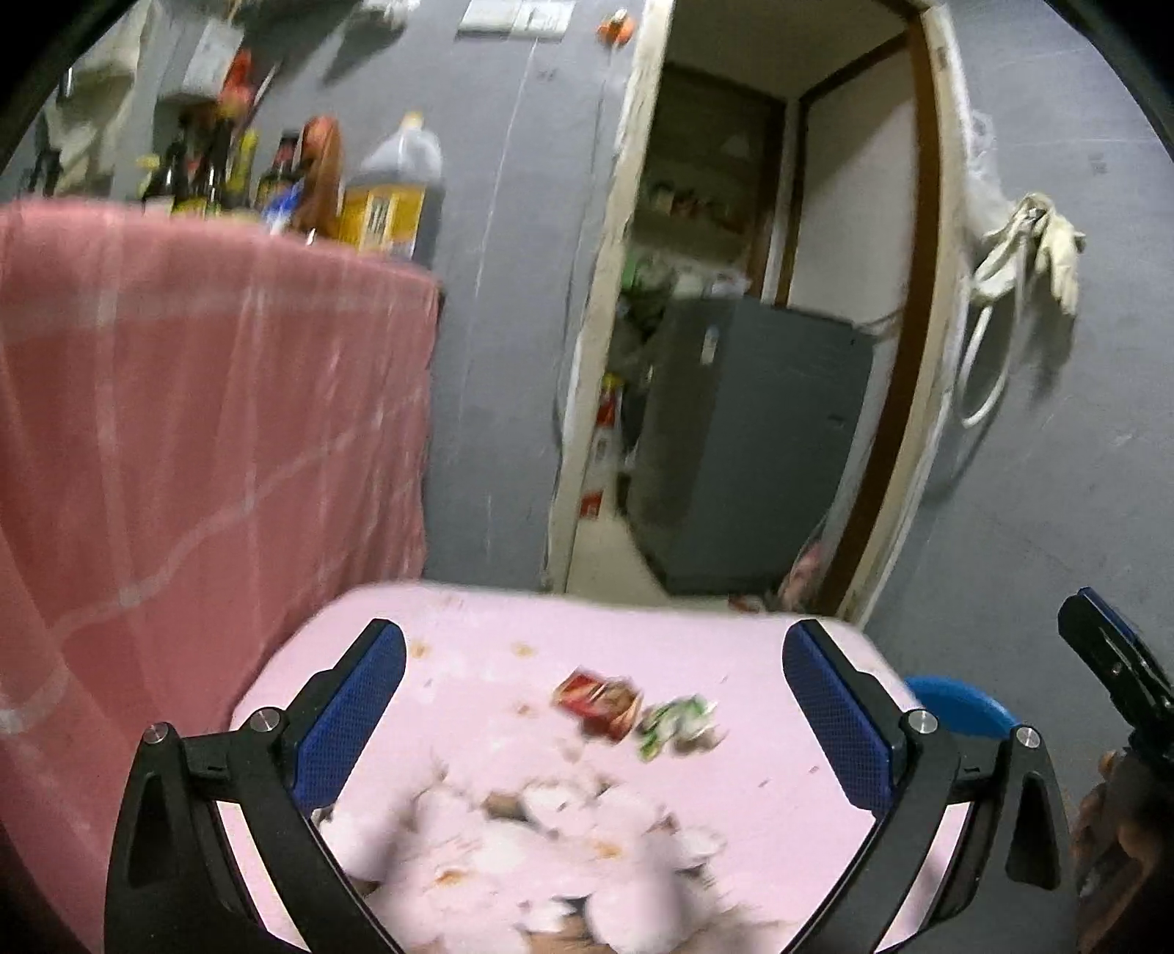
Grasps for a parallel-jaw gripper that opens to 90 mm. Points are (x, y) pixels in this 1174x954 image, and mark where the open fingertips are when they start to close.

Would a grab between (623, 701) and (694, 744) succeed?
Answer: No

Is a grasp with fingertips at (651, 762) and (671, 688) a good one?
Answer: Yes

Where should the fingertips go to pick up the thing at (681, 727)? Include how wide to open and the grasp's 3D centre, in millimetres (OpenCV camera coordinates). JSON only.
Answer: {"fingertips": [[653, 754], [662, 695]], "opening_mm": 49, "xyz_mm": [39, 129, 230]}

